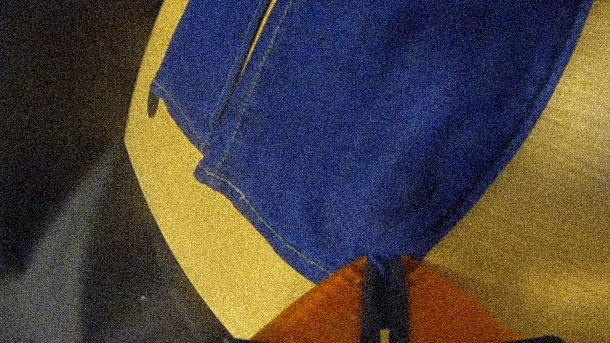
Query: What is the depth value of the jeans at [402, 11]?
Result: I'd estimate 13.3 cm.
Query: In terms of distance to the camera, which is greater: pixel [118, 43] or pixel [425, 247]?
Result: It's pixel [118, 43].
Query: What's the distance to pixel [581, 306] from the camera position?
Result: I'd say 8.4 cm.
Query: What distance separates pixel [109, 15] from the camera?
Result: It's about 39.7 cm away.
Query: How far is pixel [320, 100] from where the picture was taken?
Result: Somewhere near 17.5 cm.
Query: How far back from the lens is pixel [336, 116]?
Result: I'd estimate 16.7 cm.
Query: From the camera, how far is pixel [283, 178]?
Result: 19.9 cm, roughly.
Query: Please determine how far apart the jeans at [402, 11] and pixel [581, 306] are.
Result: Straight line: 16.3 cm.
